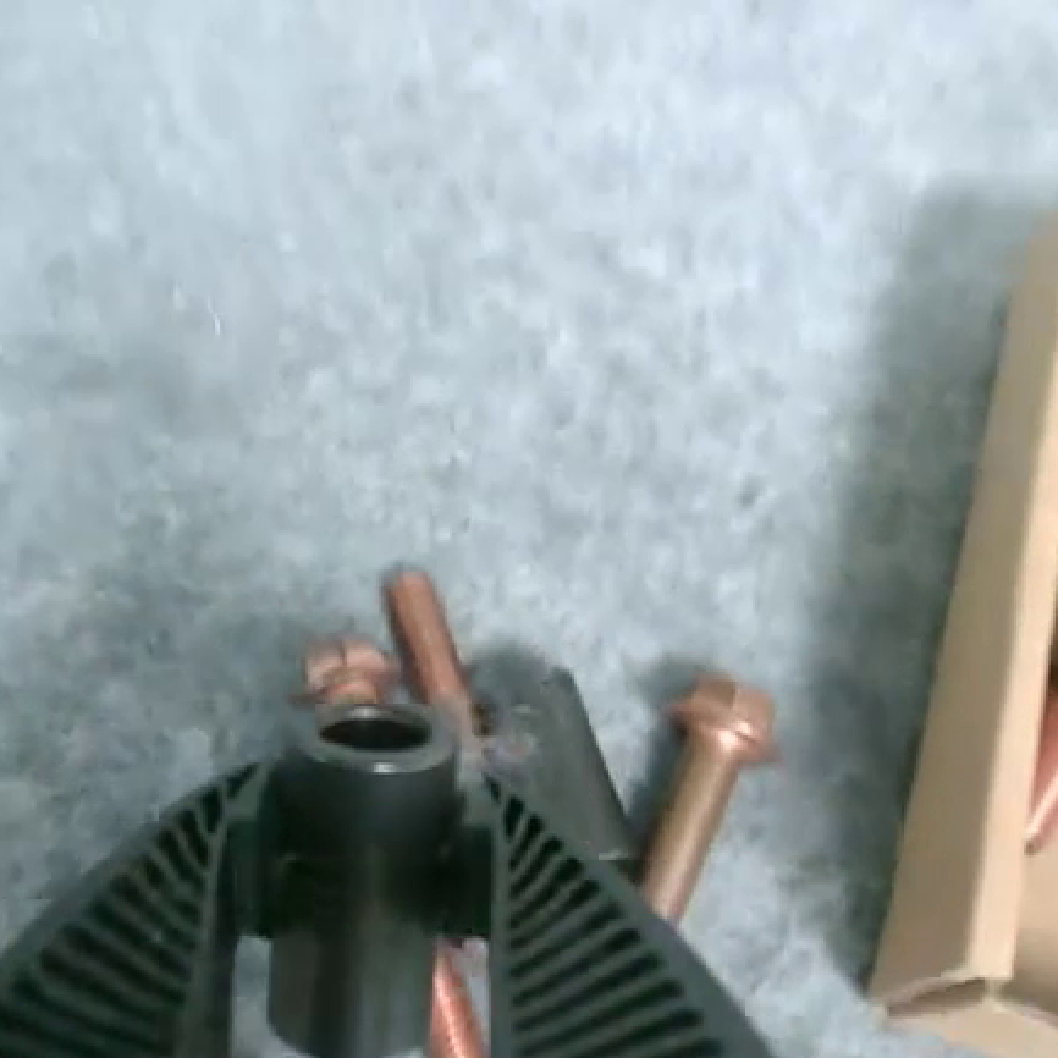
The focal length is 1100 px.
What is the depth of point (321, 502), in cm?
21.4
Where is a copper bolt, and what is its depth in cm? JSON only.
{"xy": [726, 719], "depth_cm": 17.9}
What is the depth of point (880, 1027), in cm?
17.1
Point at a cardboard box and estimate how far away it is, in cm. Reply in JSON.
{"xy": [1037, 959], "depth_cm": 17.2}
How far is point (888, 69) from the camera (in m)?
0.25
